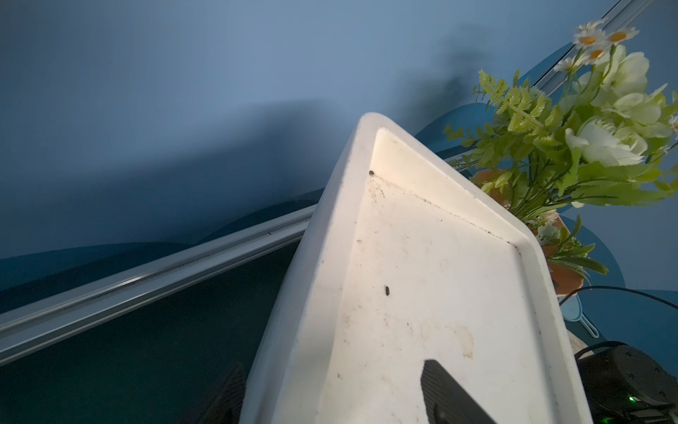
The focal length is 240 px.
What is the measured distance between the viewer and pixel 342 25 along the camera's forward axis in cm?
20.2

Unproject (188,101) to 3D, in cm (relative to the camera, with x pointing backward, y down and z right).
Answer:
(-18.2, -8.9, -11.3)

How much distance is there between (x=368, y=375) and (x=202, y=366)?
9.99 inches

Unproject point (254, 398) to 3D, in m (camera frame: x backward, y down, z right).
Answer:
(-0.092, 0.063, -0.031)

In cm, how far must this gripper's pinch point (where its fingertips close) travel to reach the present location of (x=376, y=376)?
4.4

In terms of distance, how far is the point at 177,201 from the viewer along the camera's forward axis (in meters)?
0.25

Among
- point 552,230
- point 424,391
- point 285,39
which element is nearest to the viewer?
point 424,391

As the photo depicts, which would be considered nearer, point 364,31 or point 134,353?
point 364,31

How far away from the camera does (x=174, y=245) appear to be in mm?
298

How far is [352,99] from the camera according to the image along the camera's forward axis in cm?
27.7

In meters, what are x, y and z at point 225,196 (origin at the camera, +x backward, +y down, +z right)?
(-0.287, -0.031, -0.134)

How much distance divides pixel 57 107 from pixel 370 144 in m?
0.19

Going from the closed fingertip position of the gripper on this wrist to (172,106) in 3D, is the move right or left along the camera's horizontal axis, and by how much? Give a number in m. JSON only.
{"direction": "left", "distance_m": 0.123}

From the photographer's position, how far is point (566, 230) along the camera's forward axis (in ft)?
1.19

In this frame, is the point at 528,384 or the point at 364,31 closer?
the point at 528,384

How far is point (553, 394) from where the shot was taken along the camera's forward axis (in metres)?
0.17

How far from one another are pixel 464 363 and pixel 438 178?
0.12 m

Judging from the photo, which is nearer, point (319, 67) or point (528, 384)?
point (528, 384)

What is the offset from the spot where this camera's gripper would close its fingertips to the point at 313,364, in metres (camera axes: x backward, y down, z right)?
(0.009, -0.003, -0.008)

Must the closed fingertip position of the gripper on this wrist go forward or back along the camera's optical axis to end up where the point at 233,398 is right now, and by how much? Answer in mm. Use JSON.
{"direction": "back", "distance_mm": 21}

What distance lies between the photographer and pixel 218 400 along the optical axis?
70mm

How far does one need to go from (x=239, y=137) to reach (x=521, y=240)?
281 millimetres

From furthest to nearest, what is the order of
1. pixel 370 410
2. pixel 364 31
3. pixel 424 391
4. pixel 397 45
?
1. pixel 397 45
2. pixel 364 31
3. pixel 370 410
4. pixel 424 391

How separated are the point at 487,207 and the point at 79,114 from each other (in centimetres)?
30.1

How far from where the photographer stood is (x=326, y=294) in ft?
0.33

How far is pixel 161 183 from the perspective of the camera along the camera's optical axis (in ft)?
0.74

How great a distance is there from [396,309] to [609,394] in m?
0.35
